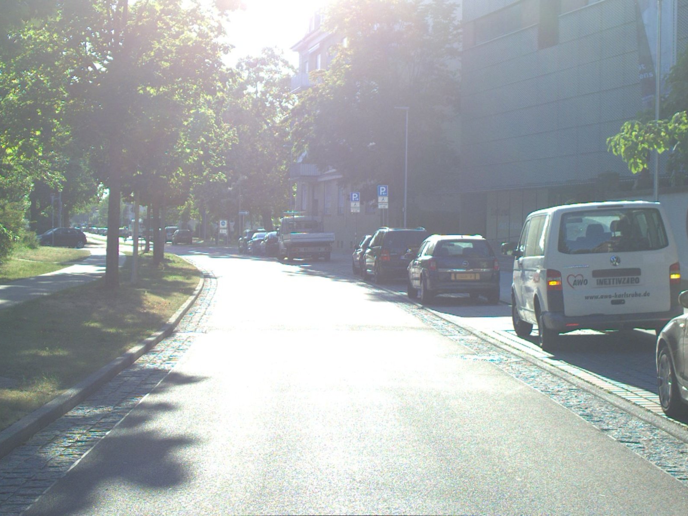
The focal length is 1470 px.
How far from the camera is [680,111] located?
118ft

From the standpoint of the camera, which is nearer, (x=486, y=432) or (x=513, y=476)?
(x=513, y=476)

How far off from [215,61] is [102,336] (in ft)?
35.1

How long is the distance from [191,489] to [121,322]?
46.3 ft

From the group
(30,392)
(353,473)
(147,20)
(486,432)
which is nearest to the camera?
(353,473)

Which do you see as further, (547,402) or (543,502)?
(547,402)

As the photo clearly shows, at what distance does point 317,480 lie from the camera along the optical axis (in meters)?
8.73

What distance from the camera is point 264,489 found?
8500 mm

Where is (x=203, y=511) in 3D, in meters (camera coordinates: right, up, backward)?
(-0.75, -1.35, -7.89)

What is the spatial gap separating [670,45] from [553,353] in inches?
950

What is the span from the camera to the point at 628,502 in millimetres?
8305

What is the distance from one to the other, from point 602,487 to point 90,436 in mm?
4023

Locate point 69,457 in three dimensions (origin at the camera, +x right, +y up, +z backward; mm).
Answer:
(-1828, -1315, -9792)

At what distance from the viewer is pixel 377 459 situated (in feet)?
31.5

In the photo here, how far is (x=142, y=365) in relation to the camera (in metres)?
16.7

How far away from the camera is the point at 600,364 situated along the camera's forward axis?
17.6m

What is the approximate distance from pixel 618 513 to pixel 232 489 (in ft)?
7.20

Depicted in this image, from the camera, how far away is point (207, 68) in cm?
2820

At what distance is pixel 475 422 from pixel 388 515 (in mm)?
4275

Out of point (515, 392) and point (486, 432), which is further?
point (515, 392)

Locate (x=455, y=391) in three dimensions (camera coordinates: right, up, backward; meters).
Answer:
(1.06, -1.26, -13.94)

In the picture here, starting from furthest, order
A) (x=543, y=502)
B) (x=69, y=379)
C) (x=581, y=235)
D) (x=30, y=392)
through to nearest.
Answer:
(x=581, y=235) > (x=69, y=379) > (x=30, y=392) > (x=543, y=502)

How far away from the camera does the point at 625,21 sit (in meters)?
53.0
